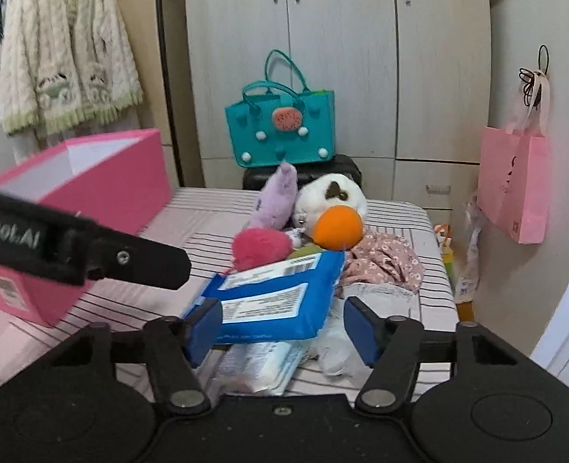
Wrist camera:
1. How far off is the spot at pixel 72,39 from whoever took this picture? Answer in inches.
31.5 in.
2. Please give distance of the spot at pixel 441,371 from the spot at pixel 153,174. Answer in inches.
15.9 in.
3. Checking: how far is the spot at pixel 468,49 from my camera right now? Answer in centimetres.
83.5 cm.
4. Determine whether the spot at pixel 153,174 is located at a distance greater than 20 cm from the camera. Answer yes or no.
Yes.
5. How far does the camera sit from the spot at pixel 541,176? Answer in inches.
22.4 in.
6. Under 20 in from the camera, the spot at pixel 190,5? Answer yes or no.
No.
